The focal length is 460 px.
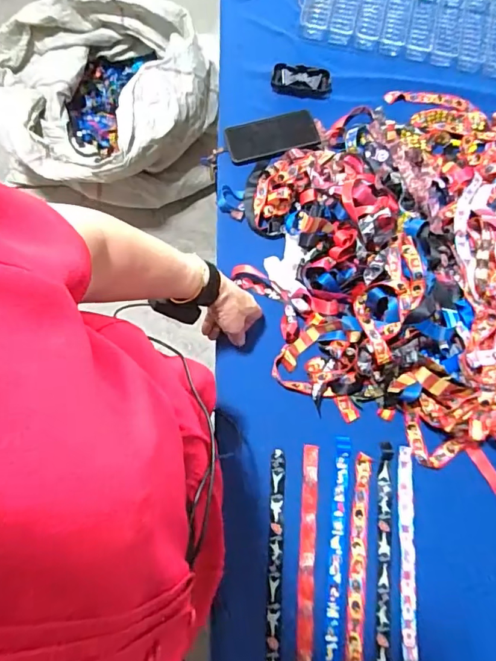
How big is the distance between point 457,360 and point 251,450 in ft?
1.05

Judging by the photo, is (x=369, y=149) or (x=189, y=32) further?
(x=189, y=32)

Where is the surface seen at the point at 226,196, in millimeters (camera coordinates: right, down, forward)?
(-39, -243, 786)

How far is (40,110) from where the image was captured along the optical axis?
1.31 m

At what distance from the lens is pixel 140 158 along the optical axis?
1.21 metres

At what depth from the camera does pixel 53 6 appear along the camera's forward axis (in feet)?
4.22

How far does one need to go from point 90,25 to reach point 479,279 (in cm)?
138.5

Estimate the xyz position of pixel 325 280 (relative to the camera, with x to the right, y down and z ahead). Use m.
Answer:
(0.117, -0.083, 0.702)

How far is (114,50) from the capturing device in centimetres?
140.1

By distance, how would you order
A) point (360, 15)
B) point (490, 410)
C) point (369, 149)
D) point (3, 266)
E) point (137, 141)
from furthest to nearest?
point (137, 141) → point (360, 15) → point (369, 149) → point (490, 410) → point (3, 266)

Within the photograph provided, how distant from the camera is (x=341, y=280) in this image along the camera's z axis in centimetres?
71.2

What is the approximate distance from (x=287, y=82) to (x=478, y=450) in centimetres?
70.8

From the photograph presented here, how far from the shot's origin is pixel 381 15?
0.87 meters

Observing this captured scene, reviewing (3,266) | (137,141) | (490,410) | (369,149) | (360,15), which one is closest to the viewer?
(3,266)

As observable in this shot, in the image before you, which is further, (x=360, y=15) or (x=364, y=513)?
(x=360, y=15)

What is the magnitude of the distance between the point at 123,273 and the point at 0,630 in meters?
0.33

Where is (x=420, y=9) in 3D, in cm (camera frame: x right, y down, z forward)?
(35.7, -67.0, 88.2)

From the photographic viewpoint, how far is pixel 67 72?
4.834ft

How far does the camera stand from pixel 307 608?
668 mm

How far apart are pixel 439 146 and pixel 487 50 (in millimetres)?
271

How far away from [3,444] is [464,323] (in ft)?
2.10

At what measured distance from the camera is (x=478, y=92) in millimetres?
855
